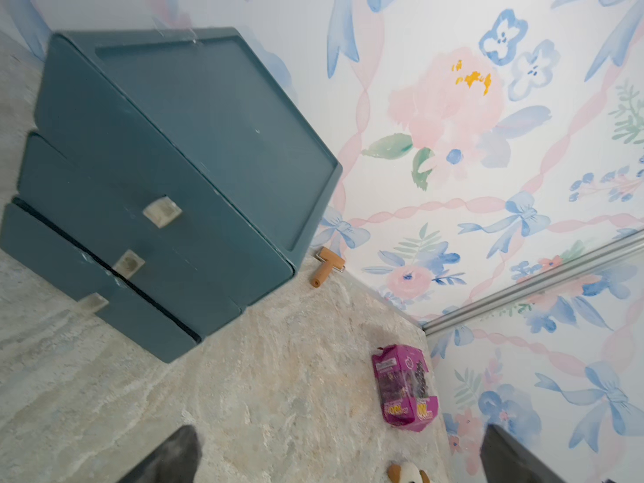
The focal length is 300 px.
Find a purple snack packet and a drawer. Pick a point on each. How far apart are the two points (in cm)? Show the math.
Purple snack packet: pixel (407, 405), depth ~ 57.2 cm
Drawer: pixel (29, 240), depth ~ 25.5 cm
Difference in the image plane ~ 48.1 cm
Depth difference = 57.2 - 25.5 = 31.7 cm
Distance = sqrt(difference in the image plane**2 + depth difference**2) = sqrt(48.1**2 + 31.7**2) = 57.6 cm
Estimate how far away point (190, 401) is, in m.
0.337
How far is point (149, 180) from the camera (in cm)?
20.4
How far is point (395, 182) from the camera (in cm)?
57.7
